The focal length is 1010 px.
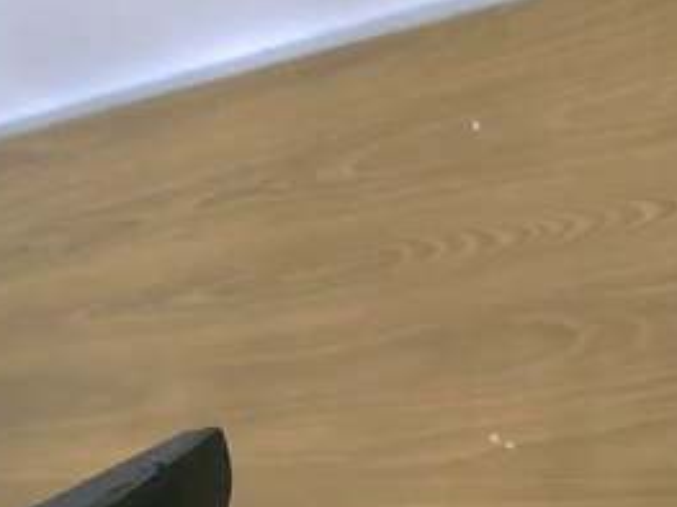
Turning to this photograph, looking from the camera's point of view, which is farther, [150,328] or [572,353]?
[150,328]

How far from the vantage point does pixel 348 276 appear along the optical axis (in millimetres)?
638

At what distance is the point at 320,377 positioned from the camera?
61.4 centimetres

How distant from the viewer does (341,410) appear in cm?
59.3

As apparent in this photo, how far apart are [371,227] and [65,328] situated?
0.861 feet

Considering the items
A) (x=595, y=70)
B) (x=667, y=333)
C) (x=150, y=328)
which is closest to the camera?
(x=667, y=333)

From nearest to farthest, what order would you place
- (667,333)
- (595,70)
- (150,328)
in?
(667,333)
(595,70)
(150,328)

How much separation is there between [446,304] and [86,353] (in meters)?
0.29

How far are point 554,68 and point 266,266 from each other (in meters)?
0.23

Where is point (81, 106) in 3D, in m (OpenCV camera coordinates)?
(-0.217, -0.123, 0.908)

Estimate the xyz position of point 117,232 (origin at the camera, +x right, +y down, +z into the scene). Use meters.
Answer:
(-0.166, -0.015, 0.793)

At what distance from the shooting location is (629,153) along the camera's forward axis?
56.3 centimetres

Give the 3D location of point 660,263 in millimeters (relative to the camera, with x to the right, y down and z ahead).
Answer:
(164, 5, 520)

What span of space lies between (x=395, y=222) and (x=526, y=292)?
0.11 m

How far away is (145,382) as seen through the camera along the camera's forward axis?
0.70 m

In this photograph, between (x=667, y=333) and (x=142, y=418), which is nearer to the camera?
(x=667, y=333)

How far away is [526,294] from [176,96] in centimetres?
38.6

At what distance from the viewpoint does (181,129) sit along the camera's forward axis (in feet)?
2.66

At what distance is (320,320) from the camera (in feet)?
2.08

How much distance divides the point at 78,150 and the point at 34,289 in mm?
127

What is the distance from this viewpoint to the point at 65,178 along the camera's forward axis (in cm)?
87.0

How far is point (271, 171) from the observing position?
727 mm

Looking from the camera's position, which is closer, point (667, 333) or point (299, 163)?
point (667, 333)
